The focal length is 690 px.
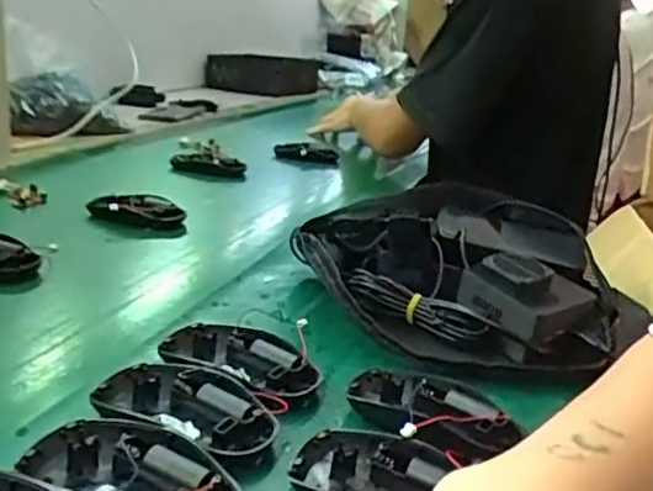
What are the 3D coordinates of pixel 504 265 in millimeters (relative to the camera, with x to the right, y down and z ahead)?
(133, 15, 514)

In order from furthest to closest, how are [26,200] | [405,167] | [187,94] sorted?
[187,94] > [405,167] > [26,200]

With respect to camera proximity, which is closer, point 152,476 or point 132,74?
point 152,476

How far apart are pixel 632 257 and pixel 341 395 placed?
386mm

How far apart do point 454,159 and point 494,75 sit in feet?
0.431

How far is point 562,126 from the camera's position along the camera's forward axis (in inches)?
41.52

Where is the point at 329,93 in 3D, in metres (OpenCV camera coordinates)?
(0.009, -0.458, 2.071)

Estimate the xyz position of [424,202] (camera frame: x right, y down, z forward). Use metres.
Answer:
(0.088, -0.038, 0.620)

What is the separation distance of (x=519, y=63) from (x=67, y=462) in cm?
79.7

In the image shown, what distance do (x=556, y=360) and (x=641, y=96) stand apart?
5.924ft

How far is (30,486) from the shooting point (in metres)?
0.299

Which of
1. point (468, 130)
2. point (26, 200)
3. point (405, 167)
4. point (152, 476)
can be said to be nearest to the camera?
point (152, 476)

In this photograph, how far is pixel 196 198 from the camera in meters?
0.831

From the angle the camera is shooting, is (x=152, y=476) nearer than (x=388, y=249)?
Yes

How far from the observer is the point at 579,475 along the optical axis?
0.808 ft

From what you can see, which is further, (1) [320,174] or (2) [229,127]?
(2) [229,127]

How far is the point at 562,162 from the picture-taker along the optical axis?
1095mm

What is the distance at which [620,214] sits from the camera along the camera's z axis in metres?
0.771

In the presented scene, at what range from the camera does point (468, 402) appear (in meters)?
0.405

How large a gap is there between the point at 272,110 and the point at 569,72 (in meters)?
0.733

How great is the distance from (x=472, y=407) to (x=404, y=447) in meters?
0.062

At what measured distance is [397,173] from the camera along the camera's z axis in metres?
1.091

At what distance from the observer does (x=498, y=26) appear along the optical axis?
863mm
